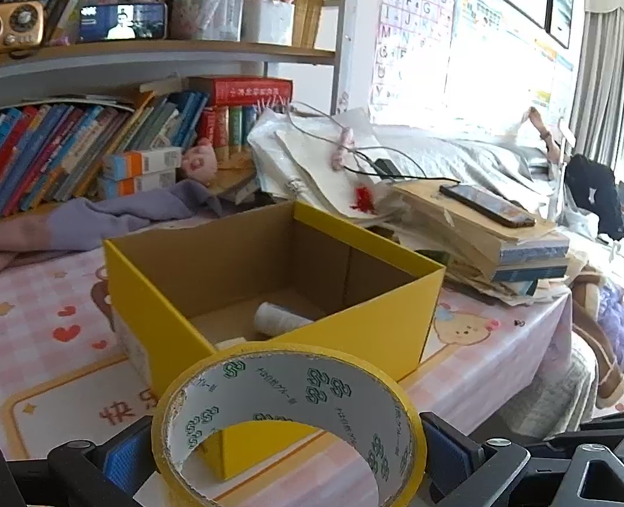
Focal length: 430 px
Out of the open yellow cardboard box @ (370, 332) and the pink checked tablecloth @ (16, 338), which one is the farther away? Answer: Farther: the pink checked tablecloth
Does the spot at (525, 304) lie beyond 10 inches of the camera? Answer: yes
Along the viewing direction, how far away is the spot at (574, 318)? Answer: That's 113.5 centimeters.
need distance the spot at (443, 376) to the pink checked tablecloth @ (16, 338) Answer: Around 46.2 centimeters, point to point.
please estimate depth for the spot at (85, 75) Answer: 75.1 centimeters from the camera.
